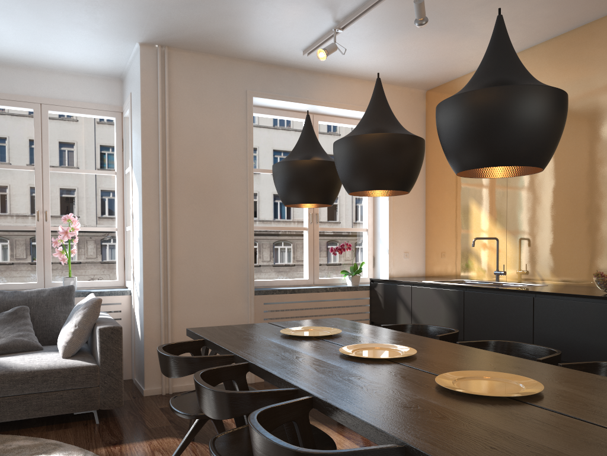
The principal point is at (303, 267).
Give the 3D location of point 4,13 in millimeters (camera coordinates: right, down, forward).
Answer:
(-2055, -1739, 3601)

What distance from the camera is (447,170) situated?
5.12 m

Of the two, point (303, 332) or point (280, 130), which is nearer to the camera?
point (303, 332)

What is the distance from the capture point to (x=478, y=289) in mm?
3874

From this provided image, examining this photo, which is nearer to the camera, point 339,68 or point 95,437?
point 95,437

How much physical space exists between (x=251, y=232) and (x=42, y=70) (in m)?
2.37

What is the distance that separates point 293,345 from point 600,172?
2641 millimetres

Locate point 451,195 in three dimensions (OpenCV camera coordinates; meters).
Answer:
(1.44, -0.70, 5.07)

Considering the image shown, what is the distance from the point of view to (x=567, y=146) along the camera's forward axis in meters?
3.95

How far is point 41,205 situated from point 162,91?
5.10 ft

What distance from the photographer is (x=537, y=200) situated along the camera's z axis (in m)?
4.20

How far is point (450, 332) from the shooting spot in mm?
3088

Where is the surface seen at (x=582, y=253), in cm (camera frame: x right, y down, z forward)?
(205, -10, 386)

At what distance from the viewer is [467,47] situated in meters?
4.23

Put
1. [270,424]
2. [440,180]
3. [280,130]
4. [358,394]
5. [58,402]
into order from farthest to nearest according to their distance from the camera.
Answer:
[280,130], [440,180], [58,402], [358,394], [270,424]

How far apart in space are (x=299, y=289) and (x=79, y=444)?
2.27 metres

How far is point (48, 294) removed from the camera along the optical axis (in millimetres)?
4172

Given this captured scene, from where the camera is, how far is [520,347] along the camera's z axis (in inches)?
108

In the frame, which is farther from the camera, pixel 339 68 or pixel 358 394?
pixel 339 68

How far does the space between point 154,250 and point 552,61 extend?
3449 mm

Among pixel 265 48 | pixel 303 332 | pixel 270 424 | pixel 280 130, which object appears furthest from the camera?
pixel 280 130

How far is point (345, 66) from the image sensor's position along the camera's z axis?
4661mm

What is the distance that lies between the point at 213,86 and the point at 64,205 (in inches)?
2161
